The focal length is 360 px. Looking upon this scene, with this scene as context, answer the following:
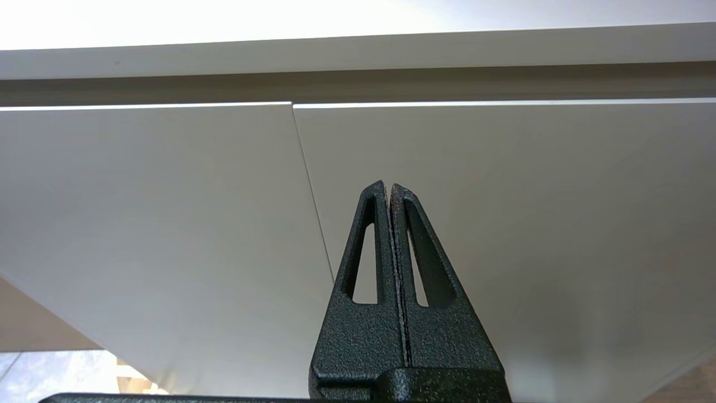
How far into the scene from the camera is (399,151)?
0.995 ft

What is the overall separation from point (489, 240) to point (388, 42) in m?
0.22

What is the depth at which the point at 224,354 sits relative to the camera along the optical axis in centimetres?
70.1

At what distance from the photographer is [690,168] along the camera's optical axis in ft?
0.94

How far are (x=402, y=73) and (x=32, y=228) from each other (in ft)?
1.64

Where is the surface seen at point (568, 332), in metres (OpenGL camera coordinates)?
(0.281, -0.169, -0.483)

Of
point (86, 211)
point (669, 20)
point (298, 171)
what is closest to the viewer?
point (669, 20)

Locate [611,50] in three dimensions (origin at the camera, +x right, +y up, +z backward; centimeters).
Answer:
(16.5, 10.2, -23.5)

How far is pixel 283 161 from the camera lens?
0.33m

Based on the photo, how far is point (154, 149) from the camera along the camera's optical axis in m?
0.33

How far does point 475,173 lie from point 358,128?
10.7 centimetres

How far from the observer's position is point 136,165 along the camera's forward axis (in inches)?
13.85

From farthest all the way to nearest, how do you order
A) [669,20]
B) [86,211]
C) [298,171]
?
1. [86,211]
2. [298,171]
3. [669,20]

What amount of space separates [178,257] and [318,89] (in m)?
0.32

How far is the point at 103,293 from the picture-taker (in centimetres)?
54.4

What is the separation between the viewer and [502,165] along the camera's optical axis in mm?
303

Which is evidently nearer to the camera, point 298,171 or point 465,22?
point 465,22

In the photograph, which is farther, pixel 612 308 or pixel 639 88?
pixel 612 308

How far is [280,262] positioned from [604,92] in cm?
36.3

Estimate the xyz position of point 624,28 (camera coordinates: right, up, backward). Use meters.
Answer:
(0.167, 0.112, -0.226)

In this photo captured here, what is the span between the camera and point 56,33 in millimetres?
288

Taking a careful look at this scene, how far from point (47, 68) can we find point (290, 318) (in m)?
0.42

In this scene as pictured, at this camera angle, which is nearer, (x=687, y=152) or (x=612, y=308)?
(x=687, y=152)
